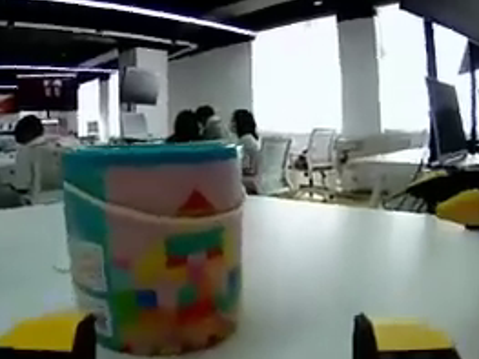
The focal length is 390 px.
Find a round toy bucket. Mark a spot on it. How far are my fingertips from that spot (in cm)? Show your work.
Where the fingertips would meet: at (207, 299), depth ≈ 12.4 cm
Round toy bucket: at (150, 210), depth ≈ 32.5 cm
Ahead = object depth − fingertip depth = 32.5 − 12.4 = 20.1 cm
Right of the fingertips ≈ -5.3 cm
Down from the fingertips ≈ 0.0 cm
Distance = √(ahead² + right² + down²) = √(20.1² + (-5.3)² + 0.0²) = 20.8 cm
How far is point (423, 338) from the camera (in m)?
0.08
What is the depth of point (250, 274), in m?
0.56
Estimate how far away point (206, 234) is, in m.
0.34
